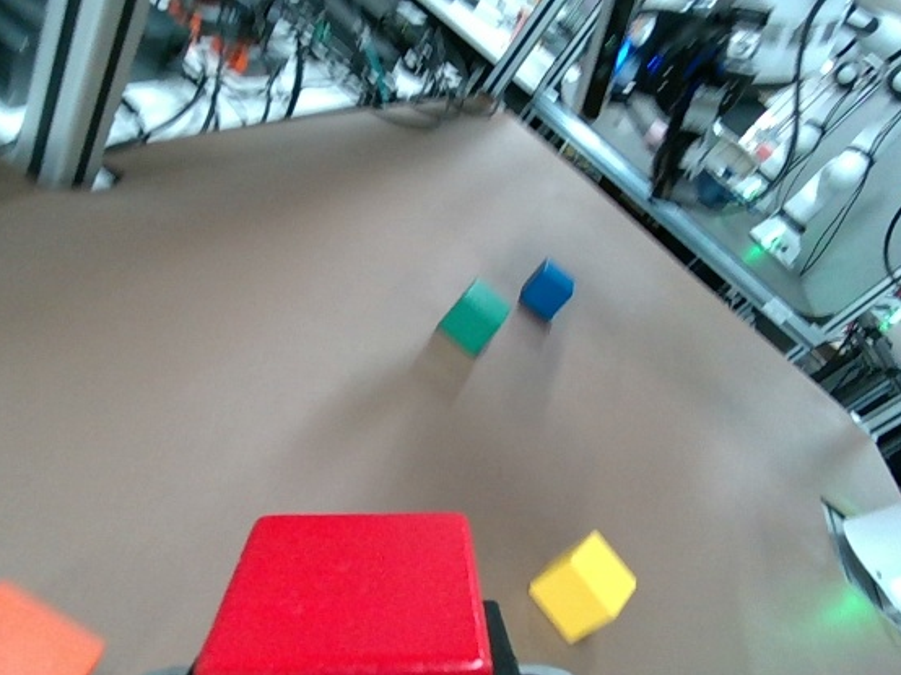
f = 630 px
- Let's figure out how wide the blue cube near (545, 290) is. Answer in a sentence.
- I'd put it at 56 mm.
- depth of the red block
Tell me briefly.
- Somewhere near 109 mm.
- How far into the scene is the green cube near (475, 316), counting from the camera? Tell me briefly.
- Close to 646 mm.
- Say how far the red block near (347, 625) is from the green cube near (475, 316). Tell me briefly.
- About 556 mm.
